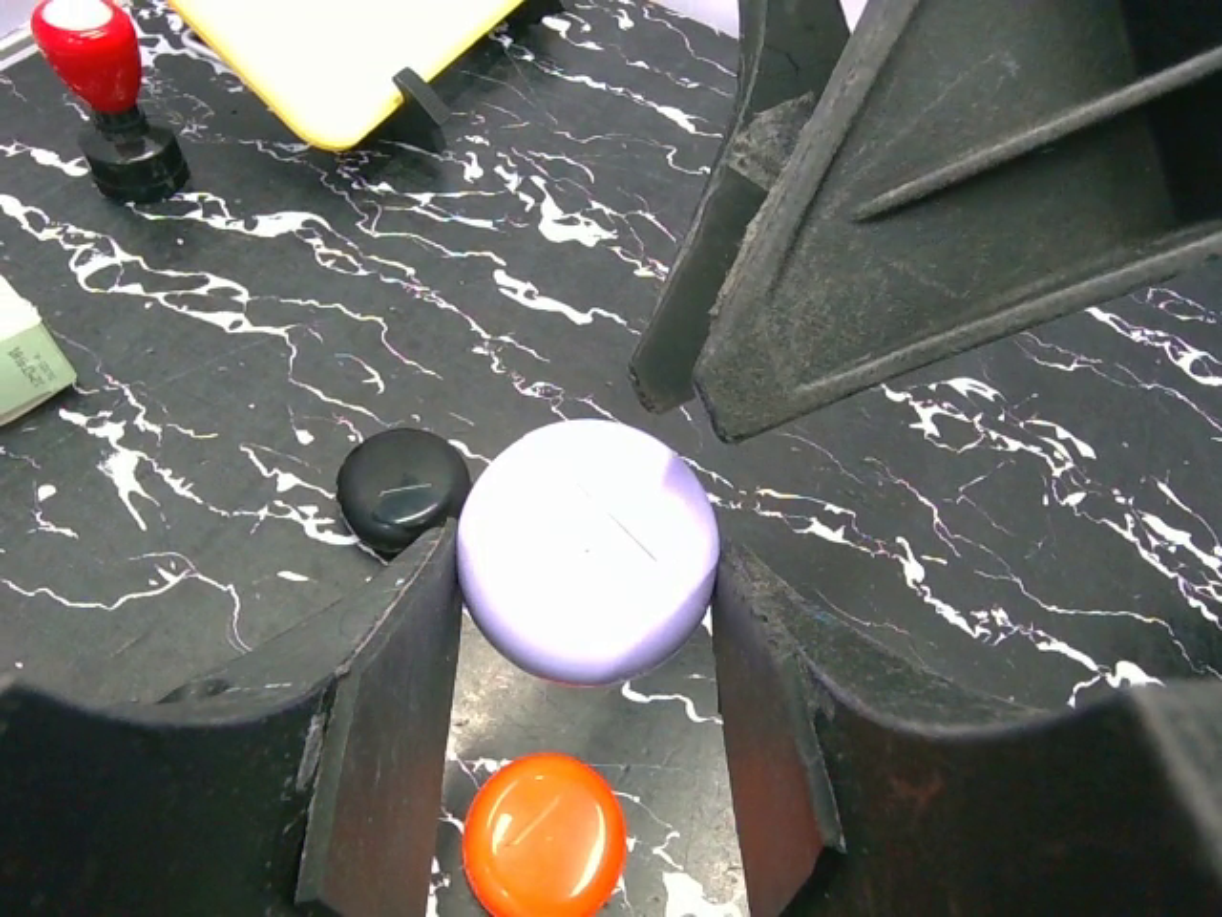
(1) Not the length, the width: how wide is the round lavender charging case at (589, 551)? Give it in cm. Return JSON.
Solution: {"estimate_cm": 4.7}
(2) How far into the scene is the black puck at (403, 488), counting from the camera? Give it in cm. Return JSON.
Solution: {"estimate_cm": 27.0}
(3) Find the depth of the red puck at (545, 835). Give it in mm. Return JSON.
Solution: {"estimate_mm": 219}
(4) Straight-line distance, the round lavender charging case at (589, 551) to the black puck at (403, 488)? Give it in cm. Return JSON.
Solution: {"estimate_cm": 15.4}
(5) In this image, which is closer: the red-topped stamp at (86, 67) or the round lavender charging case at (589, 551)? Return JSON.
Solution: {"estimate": "round lavender charging case"}
